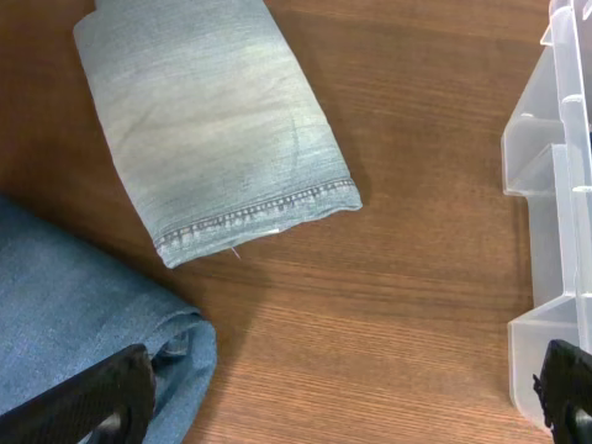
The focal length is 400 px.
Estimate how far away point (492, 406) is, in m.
0.283
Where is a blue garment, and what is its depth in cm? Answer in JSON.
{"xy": [56, 306], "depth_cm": 24.6}
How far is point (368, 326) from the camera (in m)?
0.300
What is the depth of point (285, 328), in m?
0.299
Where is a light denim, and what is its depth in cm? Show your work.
Pixel: (231, 165)
Edge pixels: (108, 146), (305, 78)
Size in pixels = √((305 − 108)² + (146 − 78)²) = 208 px
Real size ≈ 16.0 cm
Distance = focal length × real size / size in pixels = 400 × 16.0 / 208 = 30.8 cm
